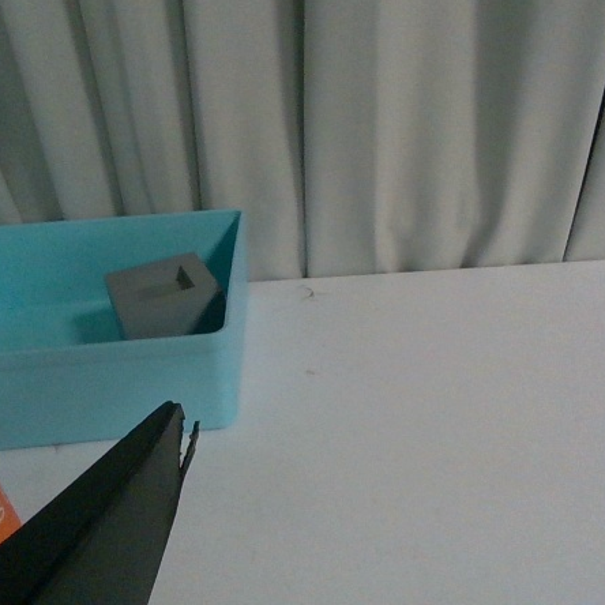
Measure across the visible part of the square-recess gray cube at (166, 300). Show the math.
Real size ≈ 8.7 cm
Endpoints: (118, 313), (219, 287)
Size in the image = √((219 − 118)² + (313 − 287)²) = 104 px
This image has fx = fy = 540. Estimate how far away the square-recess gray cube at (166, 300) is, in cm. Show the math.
Depth = focal length × real size / size in the image = 540 × 8.7 / 104 = 45.2 cm
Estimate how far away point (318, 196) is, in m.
0.60
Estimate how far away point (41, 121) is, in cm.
52.3
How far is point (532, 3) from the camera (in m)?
0.50
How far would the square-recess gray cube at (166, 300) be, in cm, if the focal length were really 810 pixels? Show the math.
Depth = focal length × real size / size in the image = 810 × 8.7 / 104 = 67.8 cm
